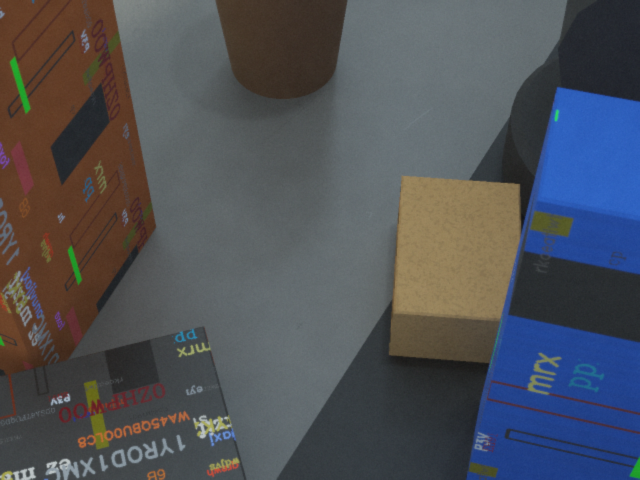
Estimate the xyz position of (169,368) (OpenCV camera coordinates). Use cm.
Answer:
(-5.5, 4.7, 40.4)

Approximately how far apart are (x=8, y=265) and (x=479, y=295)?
0.17m

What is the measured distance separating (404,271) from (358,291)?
0.04 meters

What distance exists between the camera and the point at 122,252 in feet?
1.49

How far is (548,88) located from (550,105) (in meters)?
0.01

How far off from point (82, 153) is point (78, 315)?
2.91 inches

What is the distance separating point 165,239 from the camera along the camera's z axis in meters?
0.47

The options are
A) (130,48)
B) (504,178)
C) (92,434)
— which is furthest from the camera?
(130,48)

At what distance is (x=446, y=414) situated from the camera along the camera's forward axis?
1.395 ft

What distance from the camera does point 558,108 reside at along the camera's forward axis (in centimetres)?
28.6

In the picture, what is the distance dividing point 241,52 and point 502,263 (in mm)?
162

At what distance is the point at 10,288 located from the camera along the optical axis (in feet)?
1.24

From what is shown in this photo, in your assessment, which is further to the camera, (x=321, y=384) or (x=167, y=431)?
(x=321, y=384)

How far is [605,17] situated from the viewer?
375 millimetres

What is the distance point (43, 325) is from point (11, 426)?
3.9 centimetres

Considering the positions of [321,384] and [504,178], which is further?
[504,178]

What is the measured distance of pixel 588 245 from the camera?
10.90 inches

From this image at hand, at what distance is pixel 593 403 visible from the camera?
335 millimetres

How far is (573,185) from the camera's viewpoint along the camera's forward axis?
27.0cm

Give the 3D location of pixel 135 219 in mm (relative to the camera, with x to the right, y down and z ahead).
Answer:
(-76, -8, 455)

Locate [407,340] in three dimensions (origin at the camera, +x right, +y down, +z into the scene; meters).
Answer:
(0.034, 0.039, 0.430)

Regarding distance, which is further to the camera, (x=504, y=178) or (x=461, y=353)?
(x=504, y=178)

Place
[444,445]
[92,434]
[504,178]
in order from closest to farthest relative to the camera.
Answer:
[92,434] → [444,445] → [504,178]
